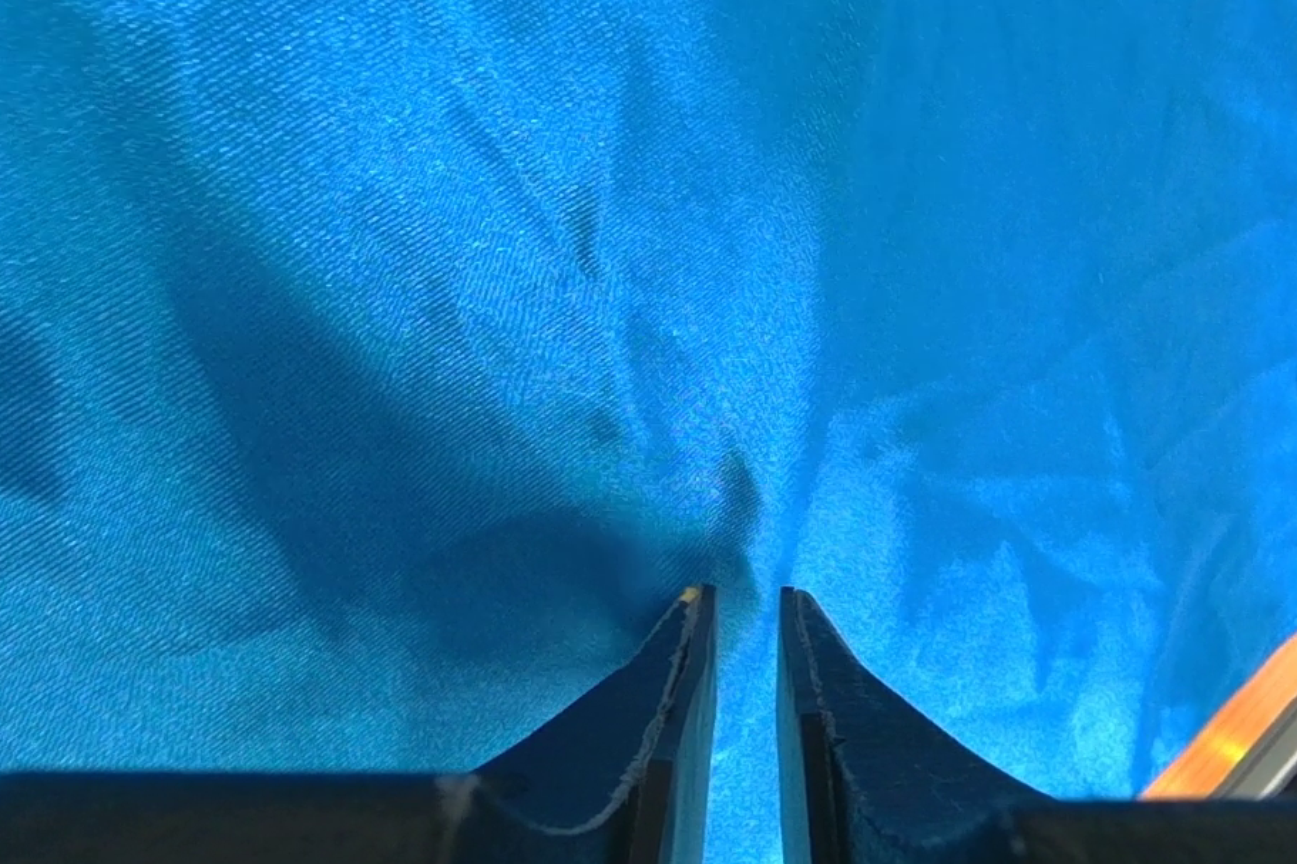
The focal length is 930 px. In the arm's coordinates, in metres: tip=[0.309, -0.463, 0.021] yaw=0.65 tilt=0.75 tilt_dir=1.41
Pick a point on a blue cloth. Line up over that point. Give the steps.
Blue cloth: pixel (429, 308)
Going straight down, the gripper lands at: (728, 598)
Offset right in the picture: about -0.043 m
Offset up in the picture: about 0.053 m
Picture right, in the arm's axes = (cos(yaw), sin(yaw)) = (cos(0.65), sin(0.65)) = (0.796, 0.605)
Picture up, in the arm's axes = (-sin(yaw), cos(yaw)) = (-0.605, 0.796)
Move = offset right * picture right + offset up * picture up = -0.043 * (0.796, 0.605) + 0.053 * (-0.605, 0.796) = (-0.066, 0.016) m
Target = tip + move = (0.309, -0.463) + (-0.066, 0.016) = (0.243, -0.447) m
Length of the move = sqrt((-0.066)^2 + 0.016^2) = 0.068 m
Already lined up (within 0.02 m)? 0.068 >= 0.02, so no
